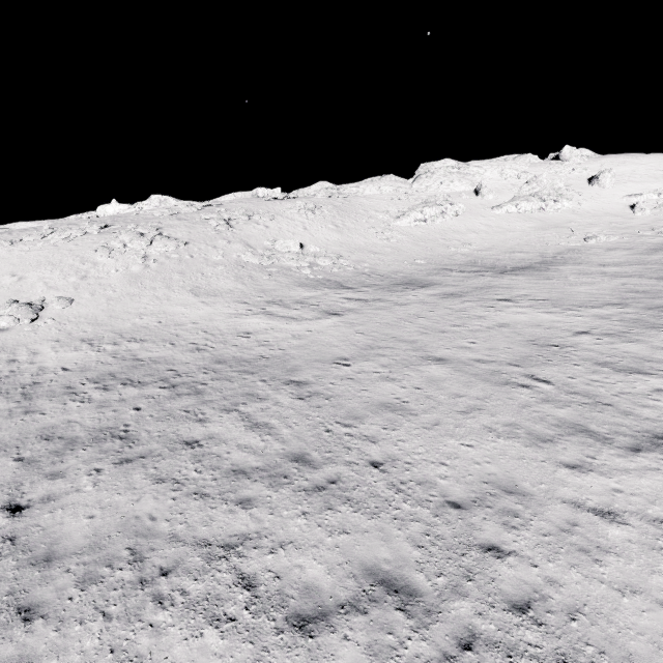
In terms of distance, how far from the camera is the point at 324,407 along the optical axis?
473 inches

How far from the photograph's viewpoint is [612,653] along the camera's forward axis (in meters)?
5.66

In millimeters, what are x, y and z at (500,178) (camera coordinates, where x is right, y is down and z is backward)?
(30193, -27239, -59094)

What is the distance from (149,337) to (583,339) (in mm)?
23289

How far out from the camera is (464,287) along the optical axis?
25766 mm

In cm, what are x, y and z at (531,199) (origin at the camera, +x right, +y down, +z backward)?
(2935, -1934, -4853)

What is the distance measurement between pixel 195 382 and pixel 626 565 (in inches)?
559

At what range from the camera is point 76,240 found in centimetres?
3281

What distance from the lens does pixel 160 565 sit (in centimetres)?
692

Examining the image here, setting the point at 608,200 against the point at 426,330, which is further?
the point at 608,200

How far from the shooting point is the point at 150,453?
1014cm

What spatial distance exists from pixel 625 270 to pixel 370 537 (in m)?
31.9

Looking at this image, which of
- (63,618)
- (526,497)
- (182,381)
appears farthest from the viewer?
(182,381)

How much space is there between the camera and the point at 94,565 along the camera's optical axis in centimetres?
698

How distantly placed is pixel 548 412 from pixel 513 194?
53.7 m

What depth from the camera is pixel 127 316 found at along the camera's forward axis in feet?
72.5

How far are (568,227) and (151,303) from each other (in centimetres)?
4870

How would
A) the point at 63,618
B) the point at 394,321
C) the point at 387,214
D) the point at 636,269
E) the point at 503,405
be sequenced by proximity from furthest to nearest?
the point at 387,214
the point at 636,269
the point at 394,321
the point at 503,405
the point at 63,618

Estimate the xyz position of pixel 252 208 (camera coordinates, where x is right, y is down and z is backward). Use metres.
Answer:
(-10.46, -16.20, -43.75)

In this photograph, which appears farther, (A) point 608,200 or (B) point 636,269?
(A) point 608,200

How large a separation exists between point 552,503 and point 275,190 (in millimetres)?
59379

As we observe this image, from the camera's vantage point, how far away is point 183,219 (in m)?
38.9
